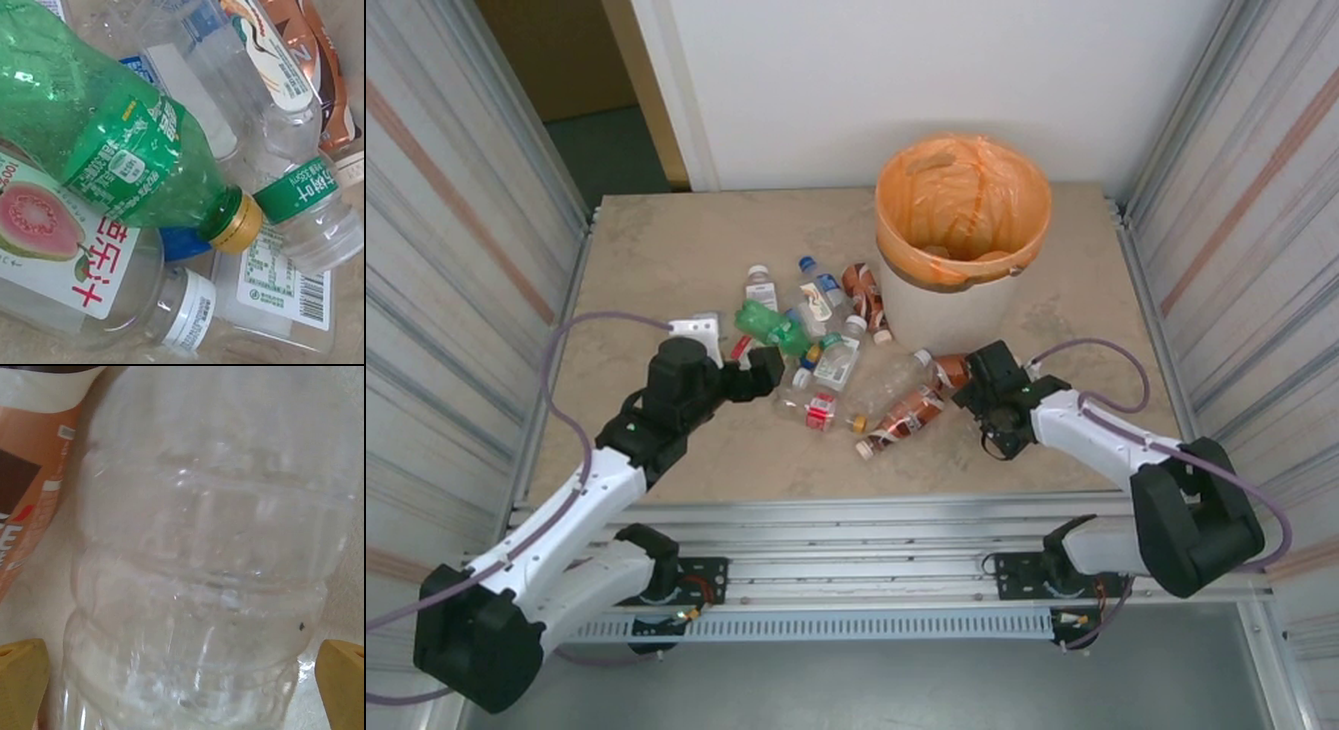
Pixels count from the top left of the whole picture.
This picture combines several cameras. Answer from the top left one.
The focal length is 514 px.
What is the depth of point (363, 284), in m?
0.331
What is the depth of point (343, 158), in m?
0.351
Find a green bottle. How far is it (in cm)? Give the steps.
Location: (90, 124)
Edge pixels: (55, 180), (127, 67)
Apparent span = √((127 - 55)² + (180 - 67)²) = 134 px
Actual span ≈ 5.8 cm
Distance = focal length × actual span / apparent span = 514 × 5.8 / 134 = 22.2 cm
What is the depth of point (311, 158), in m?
0.255
